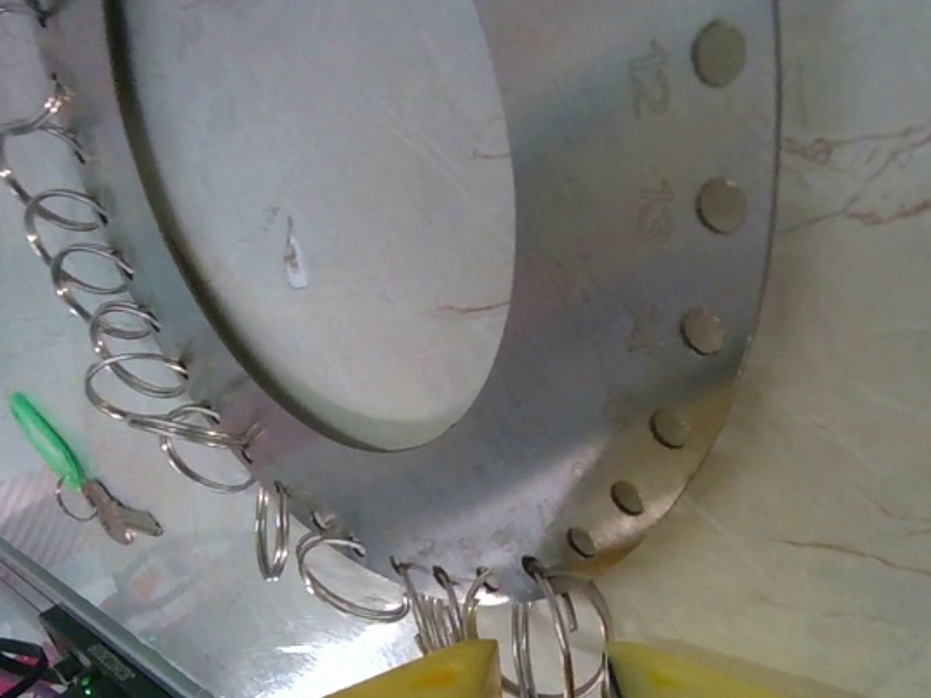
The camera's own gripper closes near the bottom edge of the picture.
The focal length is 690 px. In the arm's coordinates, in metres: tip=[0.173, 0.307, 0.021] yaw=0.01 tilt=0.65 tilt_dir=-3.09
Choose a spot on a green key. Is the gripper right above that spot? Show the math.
Green key: pixel (47, 441)
Where the gripper would land: (593, 630)
Error right in the image ≈ -0.228 m
Error up in the image ≈ -0.042 m, after correcting for the viewing angle (in raw pixels, the point is above the landing spot)
Image right, in the arm's axes = (cos(yaw), sin(yaw)) = (cos(0.01), sin(0.01)) = (1.000, 0.010)
Image up, in the arm's axes = (-sin(yaw), cos(yaw)) = (-0.010, 1.000)
Move = error right * image right + error up * image up = -0.228 * (1.000, 0.010) + (-0.042) * (-0.010, 1.000) = (-0.228, -0.044) m
New position = tip + move = (0.173, 0.307) + (-0.228, -0.044) = (-0.055, 0.263) m
Distance to move = sqrt((-0.228)^2 + (-0.044)^2) = 0.232 m
Lined up (within 0.02 m)? 0.232 >= 0.02, so no
